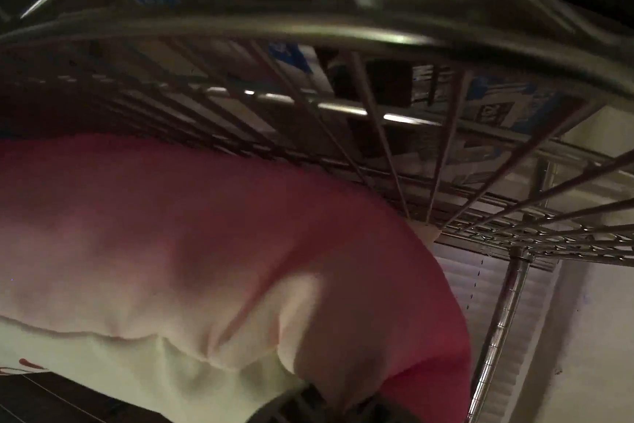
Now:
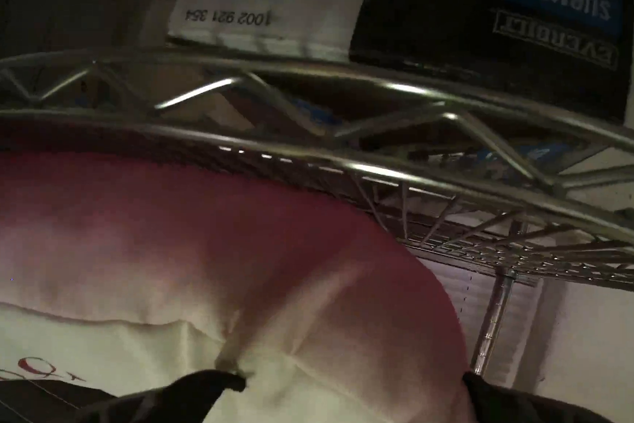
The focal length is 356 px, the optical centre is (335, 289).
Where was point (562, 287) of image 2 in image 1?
[584, 269]
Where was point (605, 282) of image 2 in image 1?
out of view
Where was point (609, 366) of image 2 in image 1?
[631, 357]
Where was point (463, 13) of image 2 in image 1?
out of view
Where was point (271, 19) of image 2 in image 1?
out of view
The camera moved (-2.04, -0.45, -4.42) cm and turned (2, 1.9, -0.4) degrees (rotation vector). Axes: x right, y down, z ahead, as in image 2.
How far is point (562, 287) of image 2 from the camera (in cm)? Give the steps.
Same point in image 1: (584, 269)
Lens distortion: too large to triangulate
Depth by eye ≈ 55.5 cm
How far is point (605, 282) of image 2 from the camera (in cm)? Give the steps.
Same point in image 1: out of view, so can't triangulate
Depth by eye ≈ 25.6 cm
